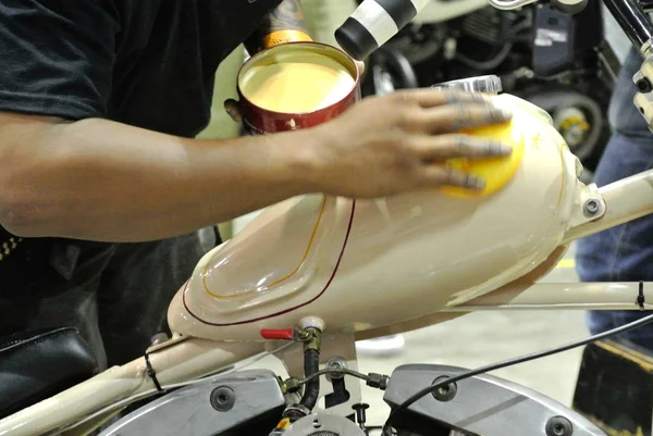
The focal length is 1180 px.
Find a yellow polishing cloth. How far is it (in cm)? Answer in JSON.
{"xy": [491, 165], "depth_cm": 110.0}
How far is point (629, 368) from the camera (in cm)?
150.4
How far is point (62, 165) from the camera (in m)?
1.053
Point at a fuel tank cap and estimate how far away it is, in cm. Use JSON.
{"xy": [473, 85], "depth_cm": 115.4}
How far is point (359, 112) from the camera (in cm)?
107.9
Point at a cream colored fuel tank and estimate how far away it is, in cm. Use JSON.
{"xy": [387, 248], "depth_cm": 114.6}
